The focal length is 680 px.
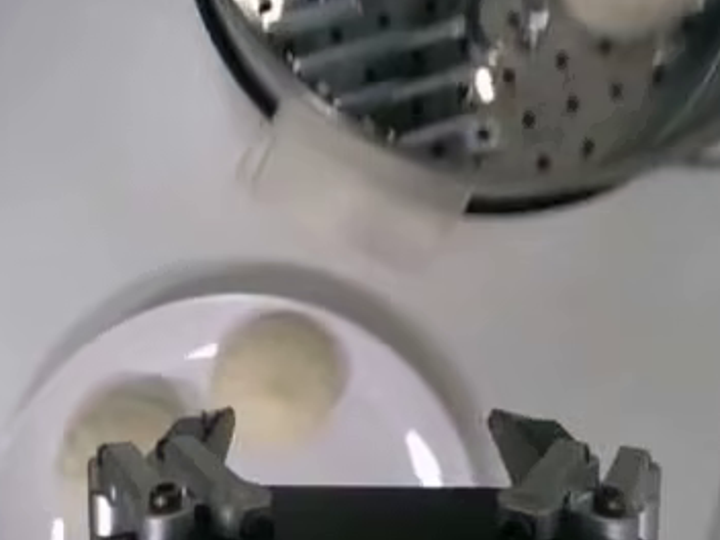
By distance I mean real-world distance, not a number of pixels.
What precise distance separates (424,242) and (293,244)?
20.1cm

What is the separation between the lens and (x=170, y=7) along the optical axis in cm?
47.0

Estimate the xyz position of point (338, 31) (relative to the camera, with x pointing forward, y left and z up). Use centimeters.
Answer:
(32.5, 1.1, 11.4)

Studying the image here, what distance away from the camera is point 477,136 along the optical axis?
13.11 inches

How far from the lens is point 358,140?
264 mm

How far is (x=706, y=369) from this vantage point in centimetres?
49.3

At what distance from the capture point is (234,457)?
0.438 metres

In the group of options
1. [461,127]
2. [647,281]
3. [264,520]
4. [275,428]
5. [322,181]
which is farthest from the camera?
[647,281]

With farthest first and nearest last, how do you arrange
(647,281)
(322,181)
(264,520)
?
(647,281) > (322,181) > (264,520)

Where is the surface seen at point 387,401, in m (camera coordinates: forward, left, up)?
(0.444, -0.018, -0.086)

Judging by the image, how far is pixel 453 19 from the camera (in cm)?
33.3

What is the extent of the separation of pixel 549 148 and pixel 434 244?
9.8 cm

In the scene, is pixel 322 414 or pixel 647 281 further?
pixel 647 281

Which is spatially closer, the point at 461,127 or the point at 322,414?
the point at 461,127

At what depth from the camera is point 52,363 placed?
434 millimetres

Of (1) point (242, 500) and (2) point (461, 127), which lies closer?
(1) point (242, 500)

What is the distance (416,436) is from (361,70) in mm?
239

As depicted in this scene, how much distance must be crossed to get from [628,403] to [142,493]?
41.5 centimetres

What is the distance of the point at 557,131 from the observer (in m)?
0.337

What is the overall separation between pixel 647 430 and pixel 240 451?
28.3 centimetres

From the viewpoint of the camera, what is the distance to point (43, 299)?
1.436ft

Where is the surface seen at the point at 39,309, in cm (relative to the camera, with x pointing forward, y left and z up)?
(43.7, 21.1, -2.6)

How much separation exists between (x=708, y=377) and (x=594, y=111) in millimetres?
256
